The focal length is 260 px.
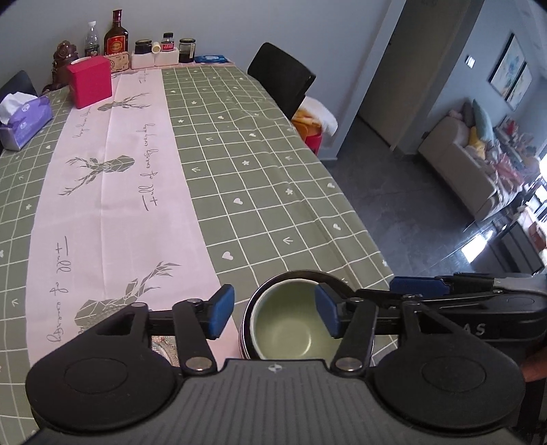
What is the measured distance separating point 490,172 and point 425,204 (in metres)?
0.854

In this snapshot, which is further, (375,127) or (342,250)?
(375,127)

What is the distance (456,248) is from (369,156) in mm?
1106

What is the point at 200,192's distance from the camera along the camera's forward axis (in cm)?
41.1

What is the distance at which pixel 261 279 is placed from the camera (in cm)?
34.1

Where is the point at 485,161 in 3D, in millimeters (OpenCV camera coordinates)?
(2143, -681, 1857)

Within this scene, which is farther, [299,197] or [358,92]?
[358,92]

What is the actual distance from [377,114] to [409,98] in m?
0.469

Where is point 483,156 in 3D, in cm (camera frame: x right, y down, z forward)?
(224.4, -77.7, 197.2)

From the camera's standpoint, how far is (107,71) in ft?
1.609

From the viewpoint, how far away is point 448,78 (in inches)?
61.51

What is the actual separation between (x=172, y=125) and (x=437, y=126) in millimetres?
2473

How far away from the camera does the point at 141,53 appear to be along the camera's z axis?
0.682 m

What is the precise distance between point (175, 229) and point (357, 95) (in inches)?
57.01

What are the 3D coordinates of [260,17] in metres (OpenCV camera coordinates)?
(-0.061, -0.904, 0.819)

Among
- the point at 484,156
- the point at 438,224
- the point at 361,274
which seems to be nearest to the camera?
the point at 361,274

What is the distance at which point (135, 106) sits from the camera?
0.541 meters

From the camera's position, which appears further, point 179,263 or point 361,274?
point 361,274

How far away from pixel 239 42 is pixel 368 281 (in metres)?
1.070

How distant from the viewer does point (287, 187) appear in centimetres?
46.5

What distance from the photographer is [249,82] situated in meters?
0.764

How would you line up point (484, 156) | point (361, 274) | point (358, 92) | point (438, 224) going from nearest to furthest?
point (361, 274)
point (358, 92)
point (438, 224)
point (484, 156)

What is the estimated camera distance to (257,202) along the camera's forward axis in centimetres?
42.8
